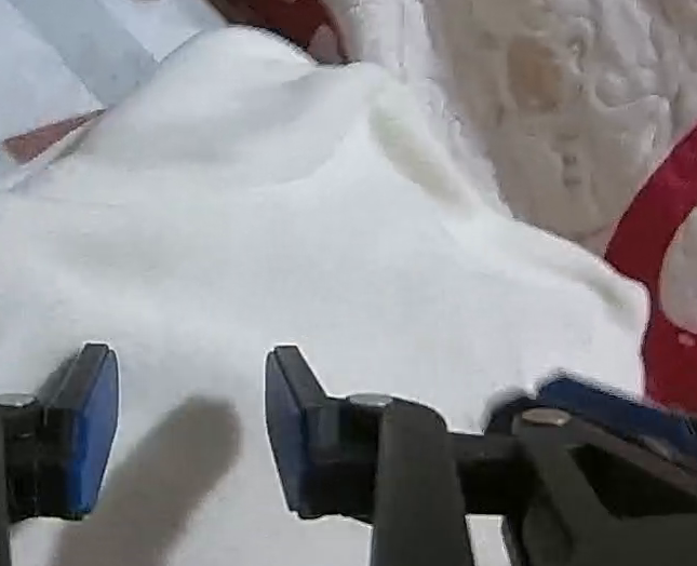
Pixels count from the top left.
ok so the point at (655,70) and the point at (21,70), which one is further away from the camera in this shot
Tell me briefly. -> The farther one is the point at (655,70).
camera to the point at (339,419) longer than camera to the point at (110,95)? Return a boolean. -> false
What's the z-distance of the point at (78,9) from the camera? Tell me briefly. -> Roughly 36.9 cm.
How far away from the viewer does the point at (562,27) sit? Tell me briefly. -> It's 46.2 cm away.
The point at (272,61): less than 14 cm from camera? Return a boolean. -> false
